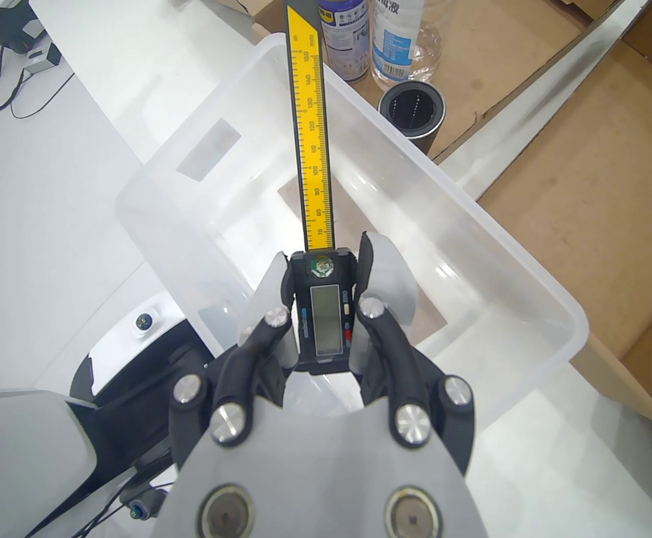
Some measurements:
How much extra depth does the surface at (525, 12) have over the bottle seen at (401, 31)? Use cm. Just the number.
6.0
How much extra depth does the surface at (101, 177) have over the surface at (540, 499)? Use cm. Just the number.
103.4
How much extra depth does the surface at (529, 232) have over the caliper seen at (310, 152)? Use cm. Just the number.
11.4
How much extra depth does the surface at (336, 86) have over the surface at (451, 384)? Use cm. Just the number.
9.4
